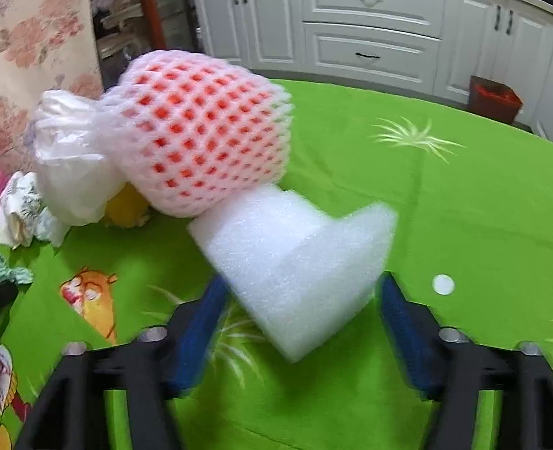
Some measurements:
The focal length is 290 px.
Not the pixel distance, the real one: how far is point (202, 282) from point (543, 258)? 0.205 meters
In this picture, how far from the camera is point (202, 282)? 0.148 meters
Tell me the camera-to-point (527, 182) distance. 0.156 meters
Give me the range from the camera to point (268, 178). 0.146 meters
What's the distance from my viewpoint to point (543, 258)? 0.118 meters
